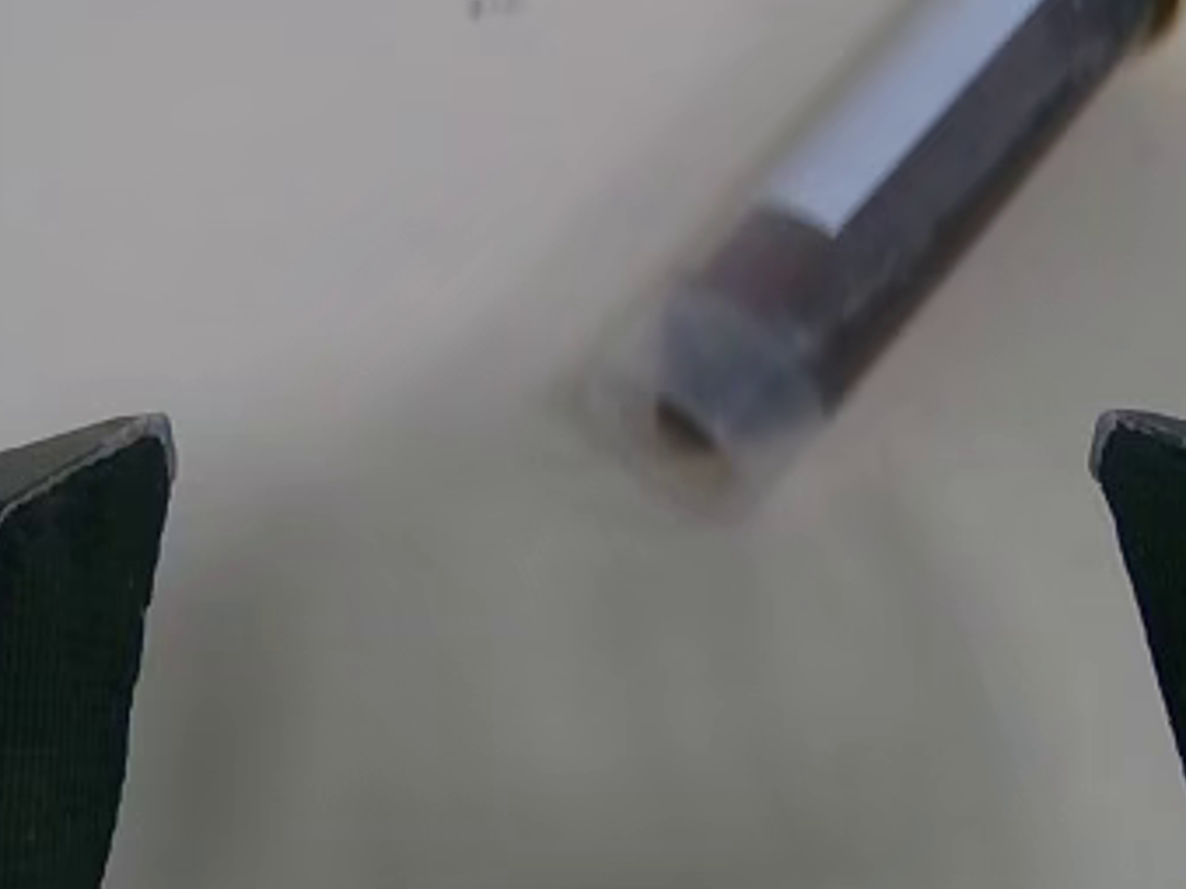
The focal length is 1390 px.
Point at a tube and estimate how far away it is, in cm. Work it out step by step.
Position in the image: (897, 176)
Edge pixels: (827, 105), (978, 236)
Size in the image = √((978 - 827)² + (236 - 105)²) = 200 px
True size ≈ 2.7 cm
Depth = focal length × true size / size in the image = 1390 × 2.7 / 200 = 18.8 cm
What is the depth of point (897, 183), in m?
0.178
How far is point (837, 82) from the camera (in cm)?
22.2
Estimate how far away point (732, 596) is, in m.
0.165
